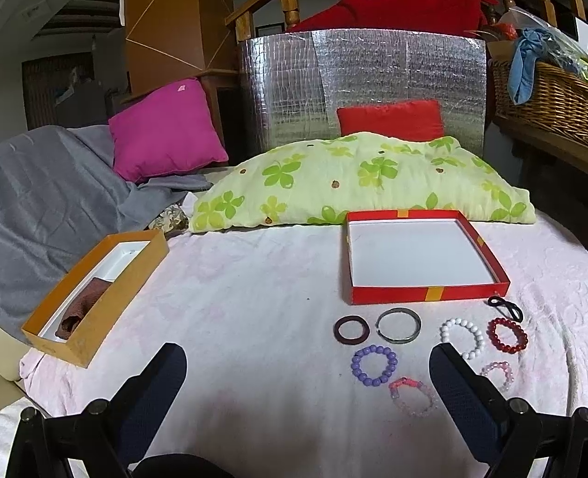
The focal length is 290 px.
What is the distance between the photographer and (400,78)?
0.955 meters

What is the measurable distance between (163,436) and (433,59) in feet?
4.388

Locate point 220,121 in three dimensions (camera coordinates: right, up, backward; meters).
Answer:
(-0.286, 0.459, -1.020)

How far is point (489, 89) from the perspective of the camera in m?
0.828

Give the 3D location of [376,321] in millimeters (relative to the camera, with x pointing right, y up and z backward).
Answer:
(115, -114, -376)

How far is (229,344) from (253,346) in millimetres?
36

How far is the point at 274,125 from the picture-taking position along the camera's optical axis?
46.23 inches

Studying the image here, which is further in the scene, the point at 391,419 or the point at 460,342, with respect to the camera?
the point at 460,342

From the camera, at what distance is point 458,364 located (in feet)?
0.271

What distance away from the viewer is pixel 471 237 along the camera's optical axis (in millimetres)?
510

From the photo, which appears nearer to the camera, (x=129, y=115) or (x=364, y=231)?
(x=364, y=231)

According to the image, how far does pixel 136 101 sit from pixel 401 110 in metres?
1.063

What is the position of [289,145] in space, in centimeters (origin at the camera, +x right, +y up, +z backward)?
(-1.4, 27.7, -81.7)

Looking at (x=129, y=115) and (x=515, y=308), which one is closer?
(x=515, y=308)

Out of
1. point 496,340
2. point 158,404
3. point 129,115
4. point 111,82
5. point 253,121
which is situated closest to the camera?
point 158,404

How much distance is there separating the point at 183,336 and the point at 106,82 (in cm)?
461.1

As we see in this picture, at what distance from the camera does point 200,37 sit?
83.0cm

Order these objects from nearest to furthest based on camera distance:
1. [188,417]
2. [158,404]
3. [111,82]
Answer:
1. [158,404]
2. [188,417]
3. [111,82]

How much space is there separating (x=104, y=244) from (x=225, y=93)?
2.508 ft

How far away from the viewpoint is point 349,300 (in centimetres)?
42.2

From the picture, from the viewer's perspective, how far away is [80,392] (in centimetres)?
30.3

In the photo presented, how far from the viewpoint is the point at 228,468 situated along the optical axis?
0.218m

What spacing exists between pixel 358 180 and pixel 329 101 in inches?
24.58
